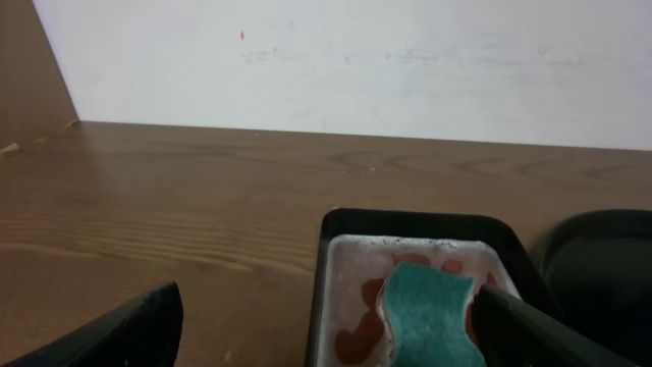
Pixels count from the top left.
I need the distance between the fingertips and the green sponge. Measure in m. Leave out the unit. 0.189
